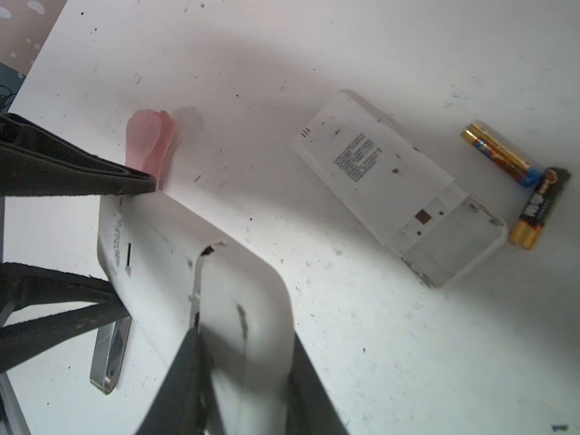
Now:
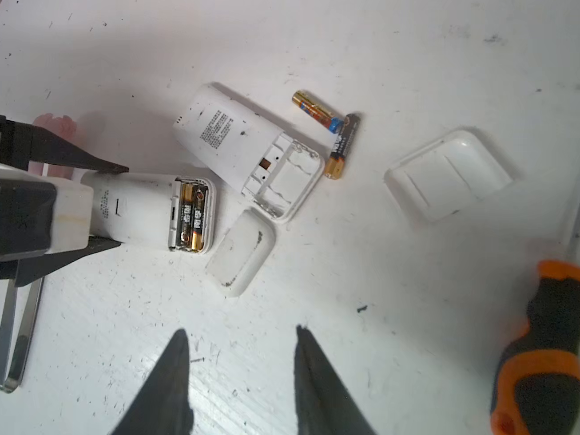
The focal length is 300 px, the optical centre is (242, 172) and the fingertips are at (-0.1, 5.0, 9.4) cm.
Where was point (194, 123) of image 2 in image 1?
[327, 142]
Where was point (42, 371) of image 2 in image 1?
[138, 379]
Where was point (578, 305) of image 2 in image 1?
out of view
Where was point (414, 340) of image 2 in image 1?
out of view
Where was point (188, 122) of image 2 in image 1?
[318, 139]
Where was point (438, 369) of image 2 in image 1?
out of view
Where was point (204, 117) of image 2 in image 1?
[342, 138]
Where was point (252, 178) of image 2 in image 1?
[403, 230]
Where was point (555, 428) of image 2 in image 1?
out of view
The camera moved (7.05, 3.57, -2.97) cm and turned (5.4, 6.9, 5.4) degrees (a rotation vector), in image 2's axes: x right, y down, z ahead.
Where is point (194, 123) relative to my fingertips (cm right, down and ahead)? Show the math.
Same point in image 1: (327, 142)
Lens distortion: small
Corrected for the turn = (327, 142) rotated by (-5.4, -6.9, -5.4) degrees = (287, 165)
Disparity in x = 287 − 194 = 93 px
Pixels from centre = 287 − 242 = 45 px
Depth = (focal length × move right − pixels from centre × move ahead) ÷ disparity = (300 × 7.05 − 45 × (-2.97)) ÷ 93 = (2115 − (-133.65)) ÷ 93 = 2248.65 ÷ 93 = 24.2 cm
Right of the camera ≈ -3.8 cm
Down from the camera ≈ -3.7 cm
Offset = (right, down, depth) − fingertips = (-3.8, -3.7, 24.2) − (-0.1, 5.0, 9.4) = (-3.7, -8.7, 14.8) cm
Between the fingers? no
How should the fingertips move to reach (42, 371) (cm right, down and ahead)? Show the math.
Same point in image 1: (138, 379)
Lens distortion: small
Corrected for the turn = (138, 379) rotated by (-5.4, -6.9, -5.4) degrees = (110, 448)
Disparity in y = 448 − 371 = 77 px
Pixels from centre = 448 − 172 = 276 px
Depth = (focal length × move down − pixels from centre × move ahead) ÷ disparity = (300 × 3.57 − 276 × (-2.97)) ÷ 77 = (1071 − (-819.72)) ÷ 77 = 1890.72 ÷ 77 = 24.6 cm
Right of the camera ≈ -16.5 cm
Down from the camera ≈ 15.4 cm
Offset = (right, down, depth) − fingertips = (-16.5, 15.4, 24.6) − (-0.1, 5.0, 9.4) = (-16.4, 10.4, 15.2) cm
Between the fingers? no
